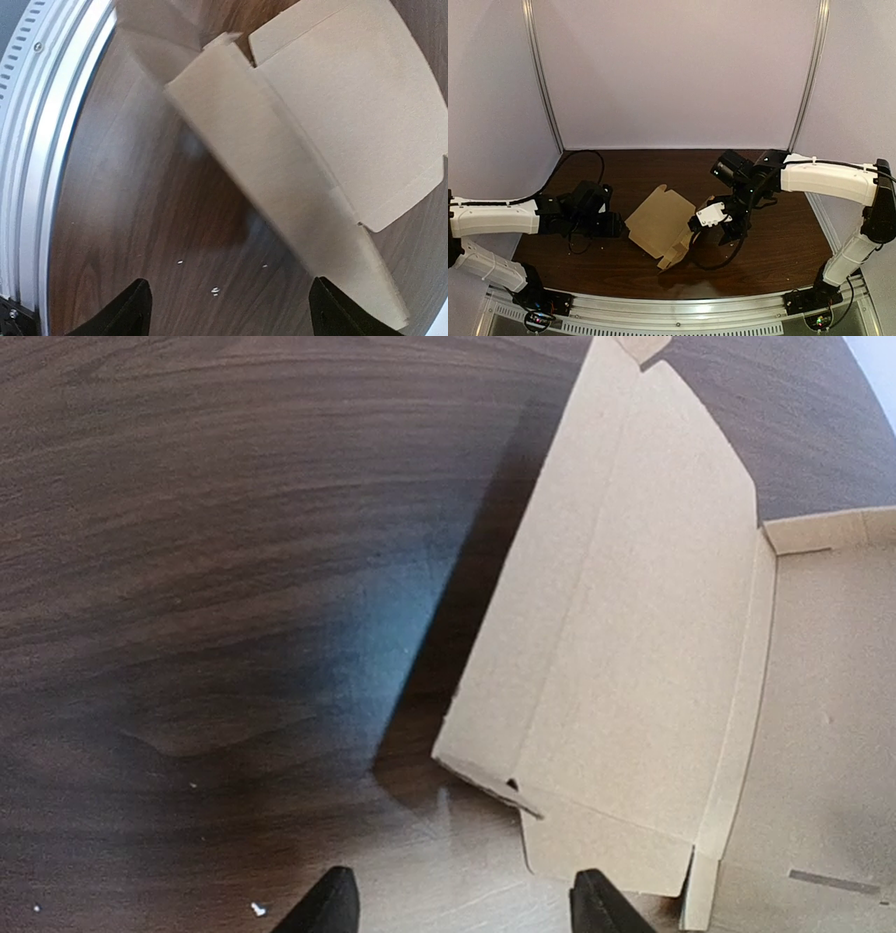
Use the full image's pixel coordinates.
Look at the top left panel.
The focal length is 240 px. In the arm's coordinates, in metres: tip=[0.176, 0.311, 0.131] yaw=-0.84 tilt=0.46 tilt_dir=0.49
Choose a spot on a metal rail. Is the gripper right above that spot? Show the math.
Metal rail: pixel (28, 140)
Where the gripper would land: (215, 232)
Gap right in the picture ≈ -0.185 m
Gap up in the picture ≈ 0.087 m
Picture right, in the arm's axes = (cos(yaw), sin(yaw)) = (cos(-0.84), sin(-0.84)) = (0.667, -0.745)
Picture up, in the arm's axes = (-sin(yaw), cos(yaw)) = (0.745, 0.667)
Move = gap right × picture right + gap up × picture up = -0.185 × (0.667, -0.745) + 0.087 × (0.745, 0.667) = (-0.059, 0.196) m
Target = tip + move = (0.176, 0.311) + (-0.059, 0.196) = (0.117, 0.507) m
Length of the move = √((-0.059)² + 0.196²) = 0.205 m
Lined up (within 0.02 m)? 0.205 ≥ 0.02, so no
